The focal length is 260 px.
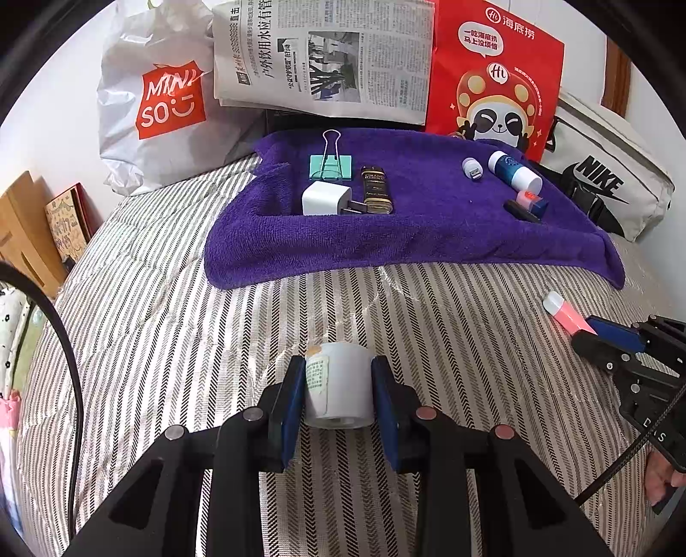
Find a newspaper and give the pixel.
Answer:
(326, 56)

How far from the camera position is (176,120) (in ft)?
0.634

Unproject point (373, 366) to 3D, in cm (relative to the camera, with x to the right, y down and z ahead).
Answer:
(1.5, 2.9, 10.7)

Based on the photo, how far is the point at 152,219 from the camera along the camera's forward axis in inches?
8.71

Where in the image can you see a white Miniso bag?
(159, 99)

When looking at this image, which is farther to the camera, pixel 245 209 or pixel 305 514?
pixel 245 209

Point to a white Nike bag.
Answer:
(600,180)

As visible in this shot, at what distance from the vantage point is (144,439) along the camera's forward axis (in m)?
0.094

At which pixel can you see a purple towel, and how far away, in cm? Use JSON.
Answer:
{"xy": [429, 244], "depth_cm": 15.8}

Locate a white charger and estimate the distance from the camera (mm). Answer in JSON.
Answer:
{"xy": [322, 199], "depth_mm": 175}

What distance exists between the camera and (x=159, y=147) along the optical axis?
21.4cm

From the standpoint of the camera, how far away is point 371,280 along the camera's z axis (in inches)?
6.47

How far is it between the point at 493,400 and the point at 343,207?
15.9 cm

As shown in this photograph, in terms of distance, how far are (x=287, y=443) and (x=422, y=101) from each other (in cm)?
37.8

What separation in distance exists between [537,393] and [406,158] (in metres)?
0.285

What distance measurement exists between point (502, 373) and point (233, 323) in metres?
0.155

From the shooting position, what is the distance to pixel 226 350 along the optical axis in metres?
0.133

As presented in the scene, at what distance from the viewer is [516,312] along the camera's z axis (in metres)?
0.148

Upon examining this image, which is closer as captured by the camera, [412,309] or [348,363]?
[348,363]

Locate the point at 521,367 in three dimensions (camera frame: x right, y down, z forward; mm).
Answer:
(107, 41, 123)

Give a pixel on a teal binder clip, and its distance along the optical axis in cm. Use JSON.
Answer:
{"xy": [330, 165], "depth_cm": 23.7}

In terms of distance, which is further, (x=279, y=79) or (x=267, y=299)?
(x=279, y=79)

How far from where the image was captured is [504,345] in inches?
5.24
